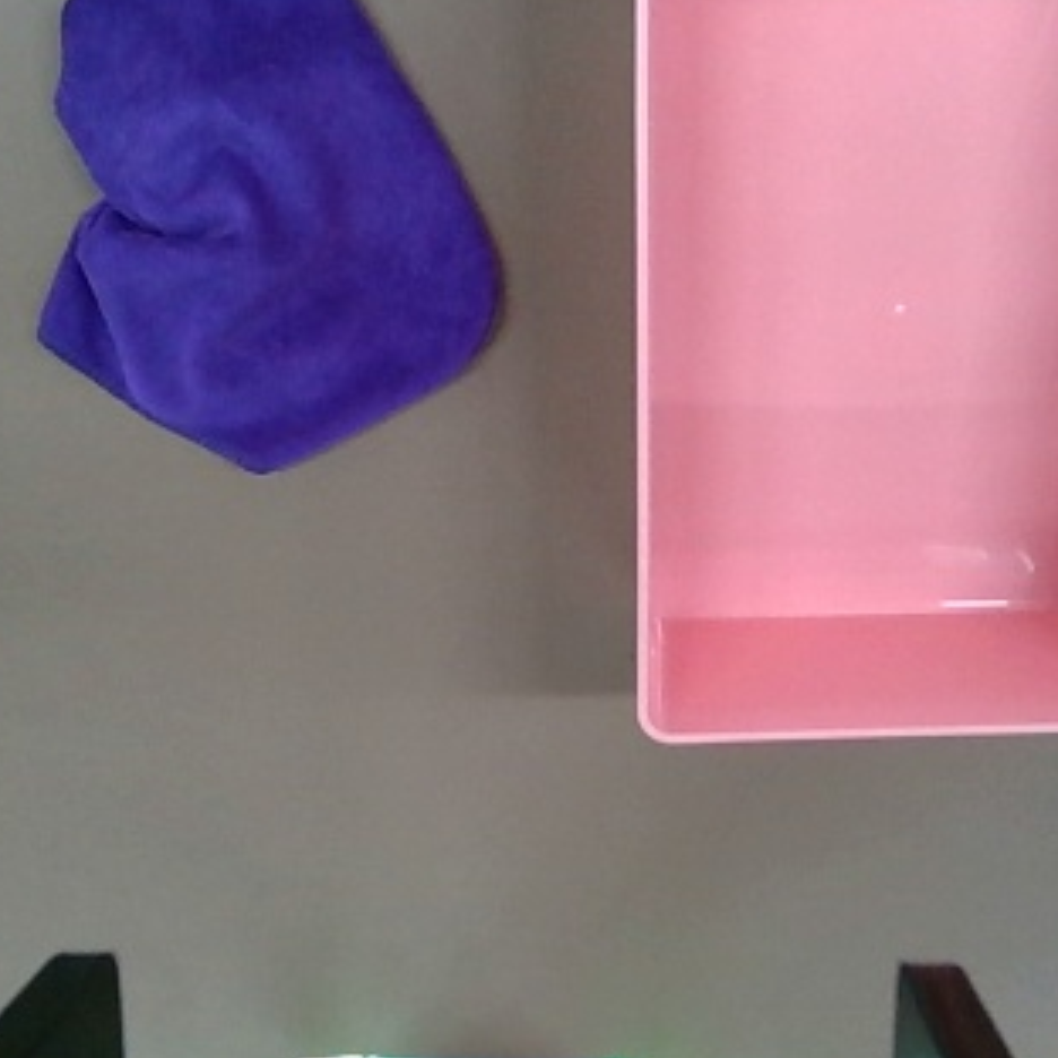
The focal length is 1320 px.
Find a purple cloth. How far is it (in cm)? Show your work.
Pixel: (279, 276)
Opposite edges: (68, 247), (385, 51)
Size in pixels = √((385 − 68)² + (247 − 51)²) = 373 px
Actual size ≈ 15.8 cm
Distance = focal length × actual size / size in pixels = 1320 × 15.8 / 373 = 55.9 cm
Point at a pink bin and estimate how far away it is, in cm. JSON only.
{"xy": [964, 164], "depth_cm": 56.3}
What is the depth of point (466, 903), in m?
0.701
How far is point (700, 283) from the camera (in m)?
0.581
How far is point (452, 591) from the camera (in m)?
0.635
